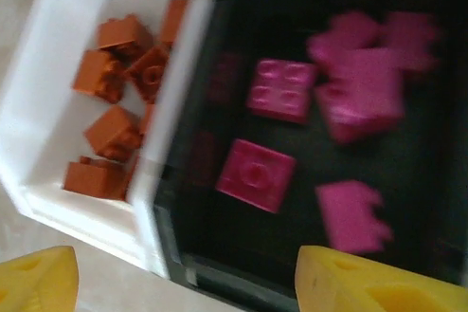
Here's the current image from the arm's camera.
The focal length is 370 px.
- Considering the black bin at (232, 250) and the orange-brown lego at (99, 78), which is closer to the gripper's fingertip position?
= black bin
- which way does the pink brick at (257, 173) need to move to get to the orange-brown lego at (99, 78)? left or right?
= left
